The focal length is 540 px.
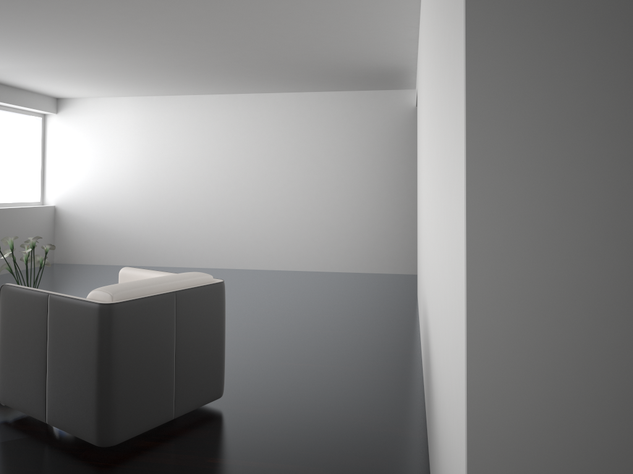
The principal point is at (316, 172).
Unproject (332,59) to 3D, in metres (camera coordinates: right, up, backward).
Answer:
(0.16, 1.17, -5.68)

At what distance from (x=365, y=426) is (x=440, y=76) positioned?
6.25ft

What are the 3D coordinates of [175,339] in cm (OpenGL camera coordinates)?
(-68, -81, -261)

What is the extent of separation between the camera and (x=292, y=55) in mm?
5526

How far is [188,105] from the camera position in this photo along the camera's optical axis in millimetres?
7917

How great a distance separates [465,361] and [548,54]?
475 millimetres

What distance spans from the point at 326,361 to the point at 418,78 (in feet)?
9.65

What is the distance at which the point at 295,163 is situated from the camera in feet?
25.0

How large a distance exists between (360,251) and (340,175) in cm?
107

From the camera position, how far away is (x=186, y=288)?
8.80 feet

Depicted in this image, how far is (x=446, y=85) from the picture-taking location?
1.22m

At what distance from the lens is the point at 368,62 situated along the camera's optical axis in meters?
5.78

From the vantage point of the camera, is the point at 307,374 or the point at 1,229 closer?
the point at 307,374

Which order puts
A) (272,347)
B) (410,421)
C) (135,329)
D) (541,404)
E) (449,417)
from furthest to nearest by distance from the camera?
(272,347) > (410,421) > (135,329) > (449,417) > (541,404)

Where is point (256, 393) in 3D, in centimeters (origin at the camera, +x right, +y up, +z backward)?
(-34, -125, -306)

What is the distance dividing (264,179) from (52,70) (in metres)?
3.01

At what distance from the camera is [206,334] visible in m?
2.78

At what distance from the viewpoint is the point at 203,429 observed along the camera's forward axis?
8.55ft

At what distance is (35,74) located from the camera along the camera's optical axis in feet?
21.3

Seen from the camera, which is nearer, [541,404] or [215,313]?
[541,404]

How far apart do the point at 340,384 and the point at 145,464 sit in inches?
50.1

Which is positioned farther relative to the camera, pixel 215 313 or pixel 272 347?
pixel 272 347

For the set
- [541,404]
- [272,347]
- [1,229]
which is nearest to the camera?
[541,404]
